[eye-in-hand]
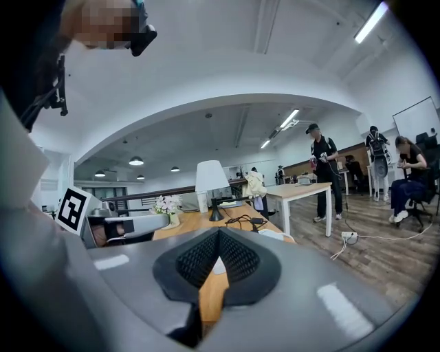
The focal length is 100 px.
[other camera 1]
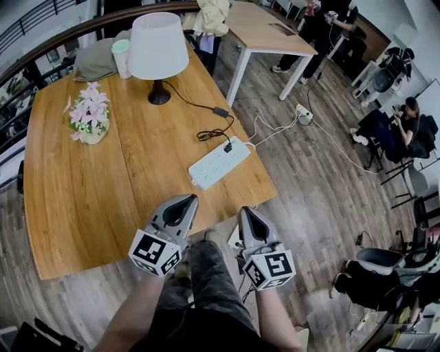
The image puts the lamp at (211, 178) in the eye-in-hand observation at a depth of 1.8 ft.
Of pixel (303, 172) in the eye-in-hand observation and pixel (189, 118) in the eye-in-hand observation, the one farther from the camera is pixel (303, 172) in the eye-in-hand observation.
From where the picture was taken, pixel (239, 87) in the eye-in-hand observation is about 4.0 ft away.
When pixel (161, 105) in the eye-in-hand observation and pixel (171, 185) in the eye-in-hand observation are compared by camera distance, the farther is pixel (171, 185) in the eye-in-hand observation.
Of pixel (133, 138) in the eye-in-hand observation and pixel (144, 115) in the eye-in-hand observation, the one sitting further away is pixel (133, 138) in the eye-in-hand observation.
